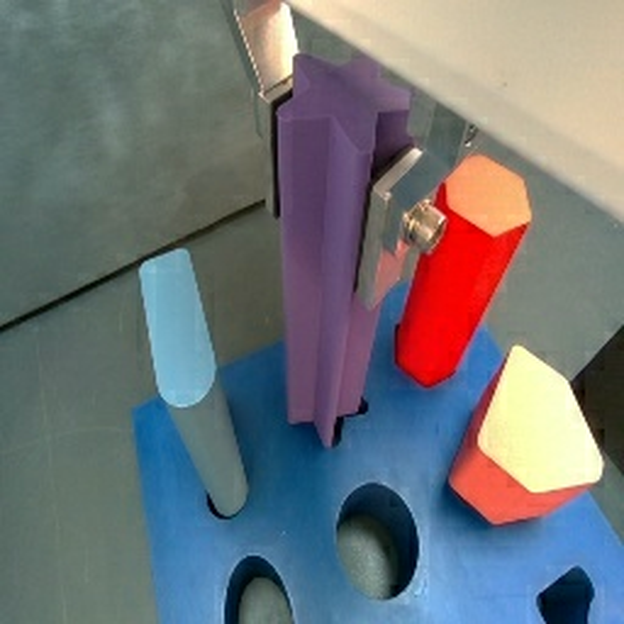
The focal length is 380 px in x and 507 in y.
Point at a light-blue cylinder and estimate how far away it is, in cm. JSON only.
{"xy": [191, 366], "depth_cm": 13.1}
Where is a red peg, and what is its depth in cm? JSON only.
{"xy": [452, 283], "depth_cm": 18.4}
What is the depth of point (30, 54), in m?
0.29
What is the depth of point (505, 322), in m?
0.33
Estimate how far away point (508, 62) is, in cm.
6.2
